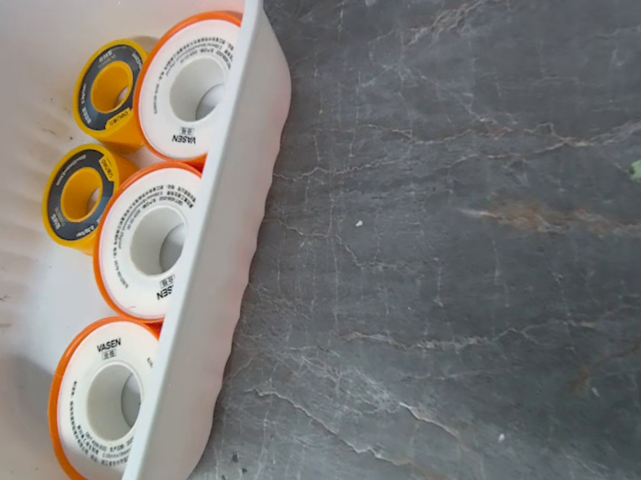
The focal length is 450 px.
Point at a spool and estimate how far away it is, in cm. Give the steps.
Location: (190, 61)
Endpoints: (172, 159), (194, 16)
Apparent span = sqrt((194 - 172)^2 + (159 - 16)^2) = 145 px
Physical span: about 6.9 cm
Depth = focal length * physical span / apparent span = 450 * 6.9 / 145 = 21.4 cm
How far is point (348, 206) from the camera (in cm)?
20.5
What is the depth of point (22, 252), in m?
0.245
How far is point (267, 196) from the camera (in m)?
0.212
